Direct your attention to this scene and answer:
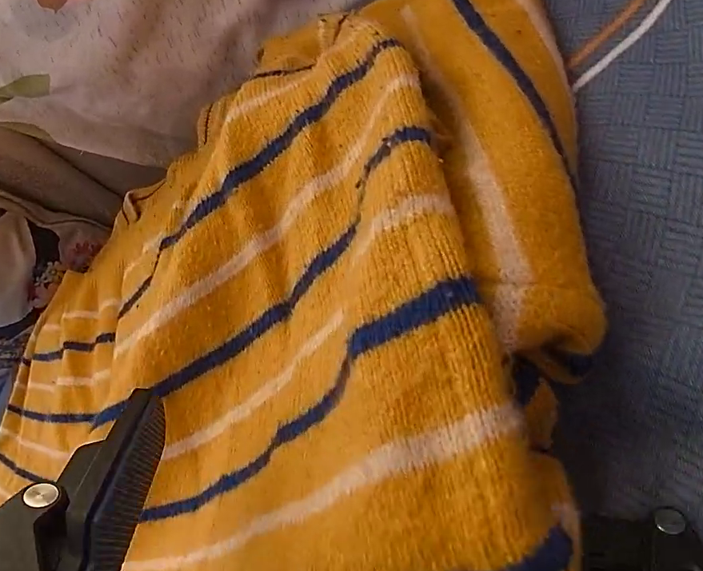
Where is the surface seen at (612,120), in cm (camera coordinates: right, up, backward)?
(6.8, 4.1, -11.0)

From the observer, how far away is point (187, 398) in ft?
0.48

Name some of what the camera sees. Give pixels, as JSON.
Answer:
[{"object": "sweater", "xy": [318, 358]}]

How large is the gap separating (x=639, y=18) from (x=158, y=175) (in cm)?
37.5

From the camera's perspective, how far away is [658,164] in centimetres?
9.7

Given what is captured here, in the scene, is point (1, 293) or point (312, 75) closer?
point (312, 75)

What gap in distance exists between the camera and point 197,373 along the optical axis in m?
0.15

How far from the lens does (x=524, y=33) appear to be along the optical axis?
0.13 m

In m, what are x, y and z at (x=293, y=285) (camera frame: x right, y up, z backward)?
(-0.016, 0.000, -0.134)

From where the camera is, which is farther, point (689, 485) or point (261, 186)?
point (261, 186)

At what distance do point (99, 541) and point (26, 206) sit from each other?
39.3 cm

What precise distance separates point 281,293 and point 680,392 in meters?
0.10

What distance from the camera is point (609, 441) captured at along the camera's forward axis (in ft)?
0.29

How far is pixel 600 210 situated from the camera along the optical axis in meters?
0.11

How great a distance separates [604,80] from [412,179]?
0.07 m

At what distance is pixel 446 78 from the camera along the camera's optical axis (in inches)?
5.06

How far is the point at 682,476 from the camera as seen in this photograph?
0.243ft

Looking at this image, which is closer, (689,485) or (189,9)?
(689,485)
